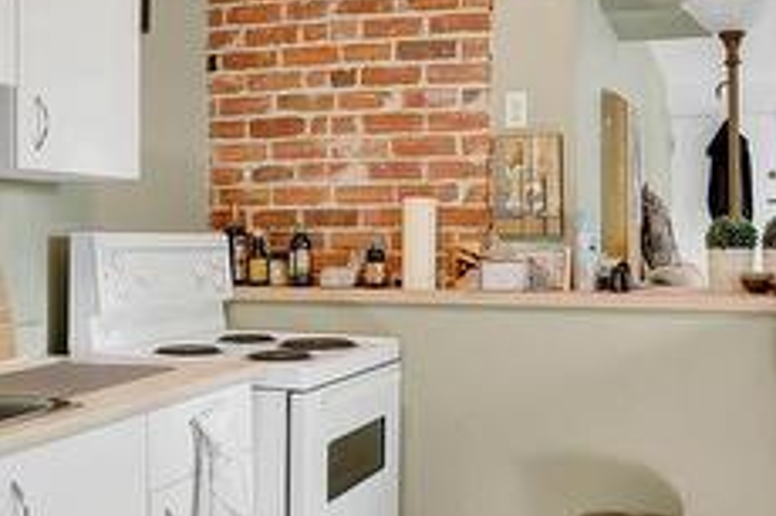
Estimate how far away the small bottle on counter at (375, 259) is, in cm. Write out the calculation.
Edge pixels: (373, 238), (373, 288)
Actual span ≈ 15.4 cm
Apparent span = 288 - 238 = 50 px
Focal length ≈ 940 px
Depth = focal length × actual span / apparent span = 940 × 15.4 / 50 = 289.5 cm
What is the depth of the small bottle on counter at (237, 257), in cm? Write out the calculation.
Edge pixels: (235, 222), (243, 283)
Actual span ≈ 19.8 cm
Apparent span = √((243 - 235)² + (283 - 222)²) = 62 px
Depth = focal length × actual span / apparent span = 940 × 19.8 / 62 = 300.2 cm
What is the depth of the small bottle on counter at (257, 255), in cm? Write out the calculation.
Edge pixels: (259, 232), (259, 286)
Actual span ≈ 17.2 cm
Apparent span = 286 - 232 = 54 px
Depth = focal length × actual span / apparent span = 940 × 17.2 / 54 = 299.4 cm
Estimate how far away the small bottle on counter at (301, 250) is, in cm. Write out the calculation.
Edge pixels: (300, 222), (301, 286)
Actual span ≈ 20.5 cm
Apparent span = √((301 - 300)² + (286 - 222)²) = 64 px
Depth = focal length × actual span / apparent span = 940 × 20.5 / 64 = 301.1 cm
